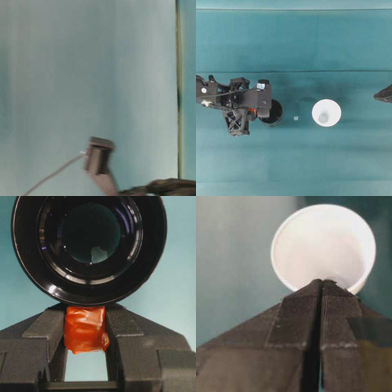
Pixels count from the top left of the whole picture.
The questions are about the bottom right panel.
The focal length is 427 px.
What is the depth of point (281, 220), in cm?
41.5
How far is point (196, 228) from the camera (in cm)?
42.1
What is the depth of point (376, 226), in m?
0.402
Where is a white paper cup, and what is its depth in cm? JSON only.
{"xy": [322, 247], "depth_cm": 36.9}
